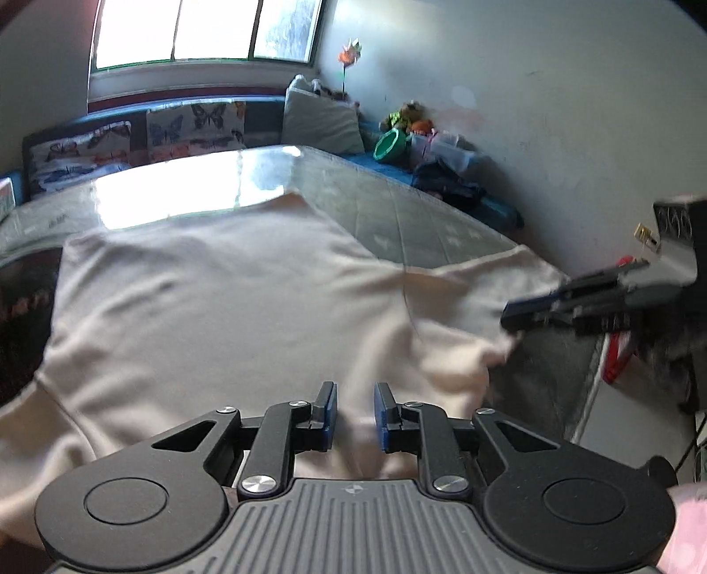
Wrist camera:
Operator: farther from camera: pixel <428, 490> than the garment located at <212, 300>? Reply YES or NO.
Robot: NO
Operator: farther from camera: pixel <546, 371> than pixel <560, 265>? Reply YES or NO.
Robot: NO
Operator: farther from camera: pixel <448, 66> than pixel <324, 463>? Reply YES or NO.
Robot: YES
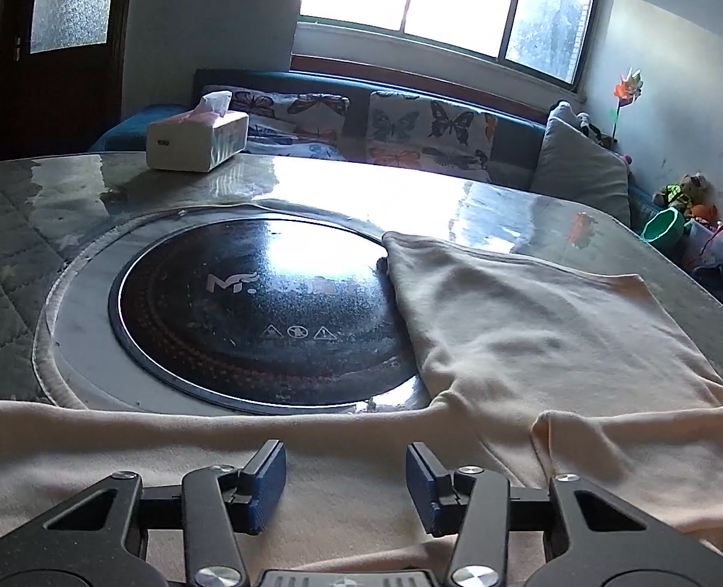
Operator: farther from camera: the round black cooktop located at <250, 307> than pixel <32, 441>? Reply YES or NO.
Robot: YES
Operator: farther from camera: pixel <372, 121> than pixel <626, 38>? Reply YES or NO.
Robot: NO
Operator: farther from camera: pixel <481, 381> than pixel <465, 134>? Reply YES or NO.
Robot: NO
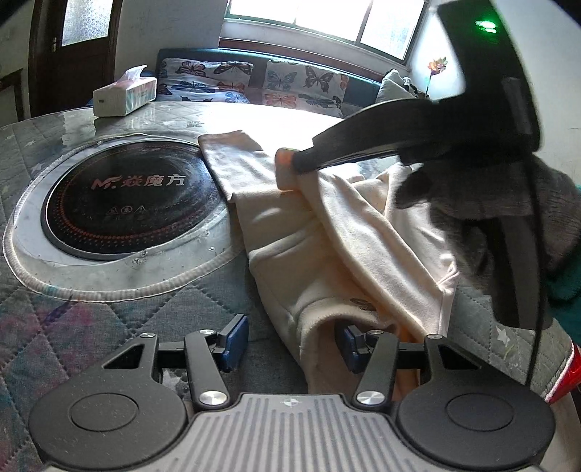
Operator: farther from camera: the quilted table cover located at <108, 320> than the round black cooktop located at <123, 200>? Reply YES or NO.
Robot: NO
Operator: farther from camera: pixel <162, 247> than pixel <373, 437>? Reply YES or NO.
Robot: YES
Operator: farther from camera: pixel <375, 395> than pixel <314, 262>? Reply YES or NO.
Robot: NO
